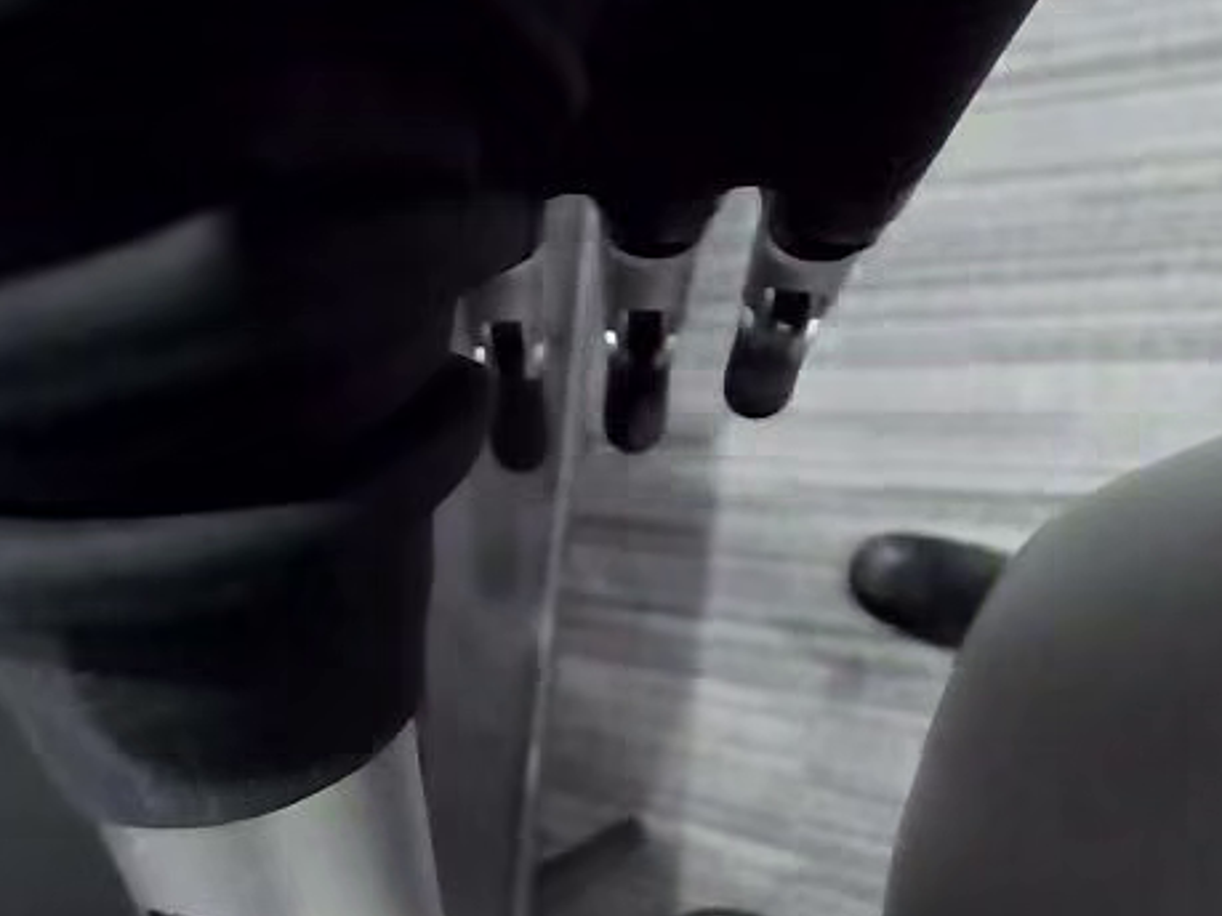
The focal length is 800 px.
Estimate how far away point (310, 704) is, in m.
0.07
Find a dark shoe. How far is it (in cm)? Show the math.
Position in the image: (927, 587)
Edges: (903, 633), (938, 537)
Span in pixels = sqrt((938 - 903)^2 + (633 - 537)^2) = 102 px
Real span ≈ 7.0 cm
Distance = focal length * real span / span in pixels = 800 * 7.0 / 102 = 54.9 cm
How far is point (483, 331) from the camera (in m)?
0.16
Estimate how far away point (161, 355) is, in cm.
4.5
